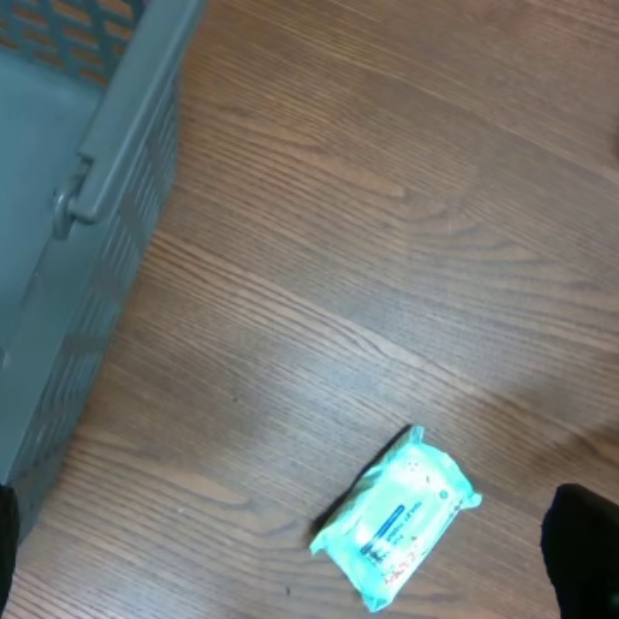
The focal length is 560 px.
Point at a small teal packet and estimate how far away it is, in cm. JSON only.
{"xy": [382, 532], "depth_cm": 41.9}
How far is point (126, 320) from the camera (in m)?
0.444
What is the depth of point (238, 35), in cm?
47.5
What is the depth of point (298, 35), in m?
0.479
